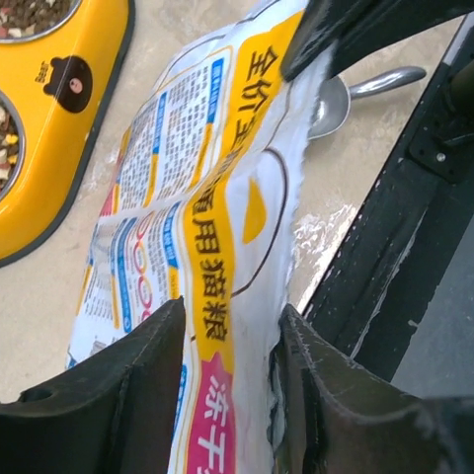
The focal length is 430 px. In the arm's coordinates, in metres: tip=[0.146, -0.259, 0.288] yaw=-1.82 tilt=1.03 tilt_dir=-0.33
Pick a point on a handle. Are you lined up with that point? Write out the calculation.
Handle: at (401, 76)
Where the gripper would land, going straight down: (229, 310)
Error right in the image ≈ 0.194 m
Error up in the image ≈ 0.242 m
Image right, in the arm's axes = (cos(yaw), sin(yaw)) = (cos(-1.82), sin(-1.82)) = (-0.247, -0.969)
Image up, in the arm's axes = (-sin(yaw), cos(yaw)) = (0.969, -0.247)
Move = error right × image right + error up × image up = 0.194 × (-0.247, -0.969) + 0.242 × (0.969, -0.247) = (0.187, -0.248) m
Target = tip + move = (0.146, -0.259) + (0.187, -0.248) = (0.333, -0.507) m
Length of the move = √(0.187² + (-0.248)²) = 0.311 m
Lined up (within 0.02 m)? 0.311 ≥ 0.02, so no
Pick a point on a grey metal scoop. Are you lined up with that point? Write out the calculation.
Grey metal scoop: at (337, 94)
Where the gripper would land, going straight down: (229, 310)
Error right in the image ≈ 0.128 m
Error up in the image ≈ 0.222 m
Image right, in the arm's axes = (cos(yaw), sin(yaw)) = (cos(-1.82), sin(-1.82)) = (-0.247, -0.969)
Image up, in the arm's axes = (-sin(yaw), cos(yaw)) = (0.969, -0.247)
Move = error right × image right + error up × image up = 0.128 × (-0.247, -0.969) + 0.222 × (0.969, -0.247) = (0.184, -0.179) m
Target = tip + move = (0.146, -0.259) + (0.184, -0.179) = (0.330, -0.438) m
Length of the move = √(0.184² + (-0.179)²) = 0.257 m
Lined up (within 0.02 m)? 0.257 ≥ 0.02, so no
